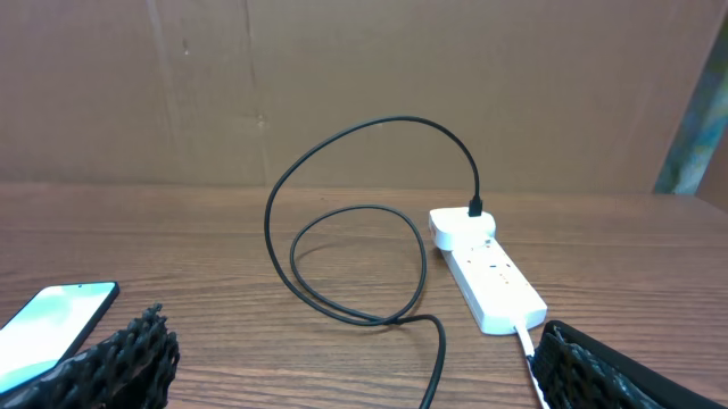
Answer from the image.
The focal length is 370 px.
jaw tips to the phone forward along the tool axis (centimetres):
17.1
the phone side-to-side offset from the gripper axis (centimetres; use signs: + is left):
28.0
